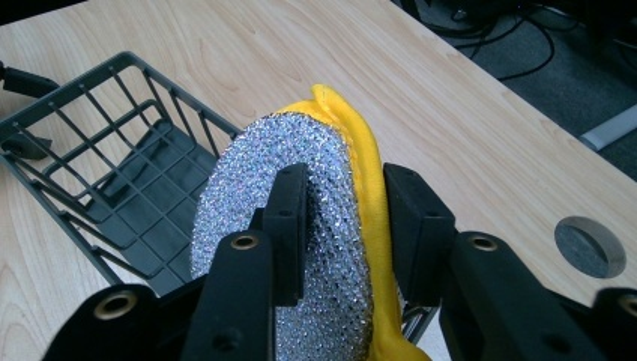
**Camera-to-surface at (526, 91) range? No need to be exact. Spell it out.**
one hundred twenty-eight centimetres

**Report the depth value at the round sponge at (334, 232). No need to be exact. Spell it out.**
nine centimetres

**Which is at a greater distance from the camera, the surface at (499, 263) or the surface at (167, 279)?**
the surface at (167, 279)

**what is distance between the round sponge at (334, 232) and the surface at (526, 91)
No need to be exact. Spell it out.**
one hundred forty-eight centimetres

